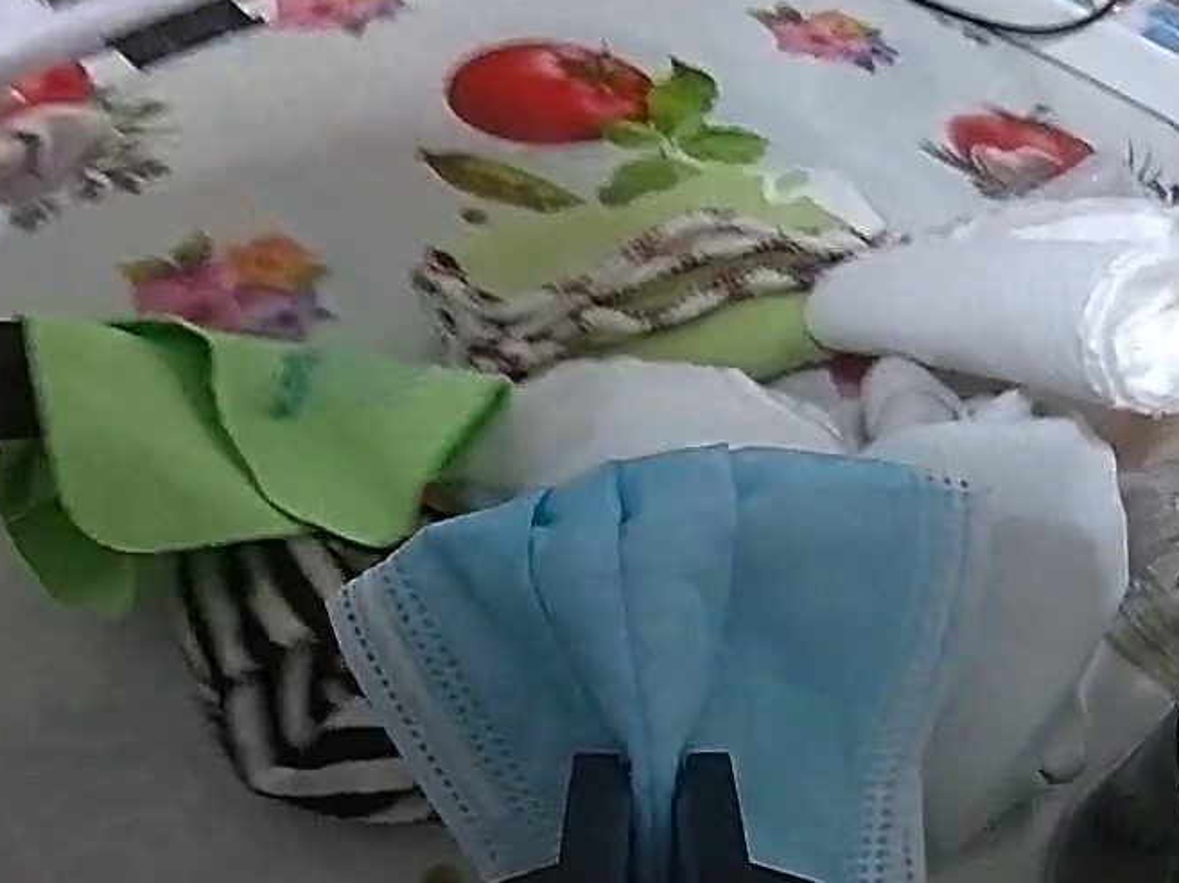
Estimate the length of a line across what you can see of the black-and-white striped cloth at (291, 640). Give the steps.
Actual span ≈ 4.3 cm
Endpoints: (272, 540), (325, 813)
Apparent span = √((325 − 272)² + (813 − 540)²) = 278 px
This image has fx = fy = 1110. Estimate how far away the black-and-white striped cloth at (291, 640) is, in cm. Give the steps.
Depth = focal length × actual span / apparent span = 1110 × 4.3 / 278 = 17.2 cm
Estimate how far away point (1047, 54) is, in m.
0.412
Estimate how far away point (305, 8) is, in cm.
36.3
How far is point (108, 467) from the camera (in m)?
0.156
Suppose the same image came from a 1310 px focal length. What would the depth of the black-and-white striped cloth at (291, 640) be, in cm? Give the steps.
Depth = focal length × actual span / apparent span = 1310 × 4.3 / 278 = 20.3 cm
